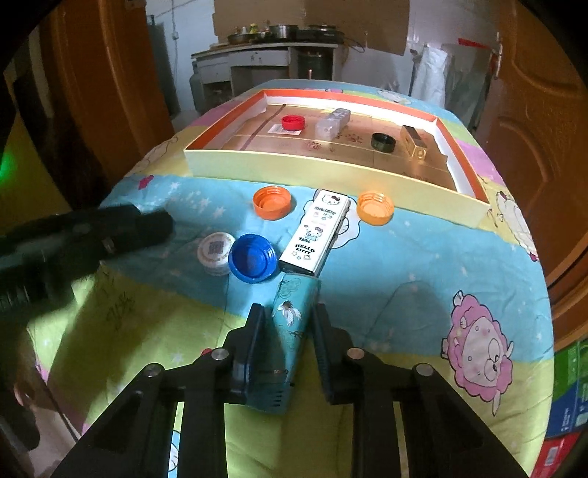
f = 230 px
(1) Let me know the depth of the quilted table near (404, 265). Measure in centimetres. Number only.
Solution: 14.6
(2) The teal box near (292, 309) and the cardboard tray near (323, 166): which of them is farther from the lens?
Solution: cardboard tray
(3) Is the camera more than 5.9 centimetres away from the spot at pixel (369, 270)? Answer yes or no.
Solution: Yes.
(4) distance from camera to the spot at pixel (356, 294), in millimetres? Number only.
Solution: 136
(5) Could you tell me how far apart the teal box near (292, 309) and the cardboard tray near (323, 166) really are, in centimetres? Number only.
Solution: 11.3
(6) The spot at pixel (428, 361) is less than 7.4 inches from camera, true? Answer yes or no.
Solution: Yes.
